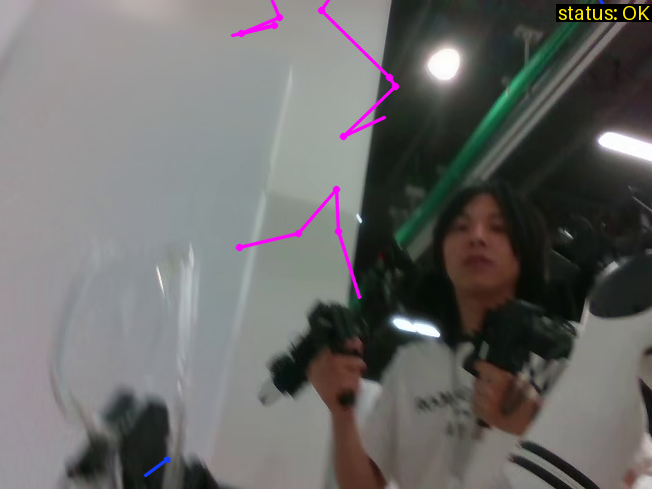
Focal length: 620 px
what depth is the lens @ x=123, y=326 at approx. 76.3 cm
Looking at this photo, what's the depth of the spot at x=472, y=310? approx. 104.4 cm
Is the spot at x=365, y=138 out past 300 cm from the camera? no
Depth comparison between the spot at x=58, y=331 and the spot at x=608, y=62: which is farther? the spot at x=608, y=62
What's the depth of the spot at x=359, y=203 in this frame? approx. 224.3 cm
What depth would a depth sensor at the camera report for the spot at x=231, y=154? approx. 89.2 cm
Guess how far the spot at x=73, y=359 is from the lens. approx. 73.6 cm
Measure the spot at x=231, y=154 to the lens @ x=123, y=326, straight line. approx. 28.8 cm
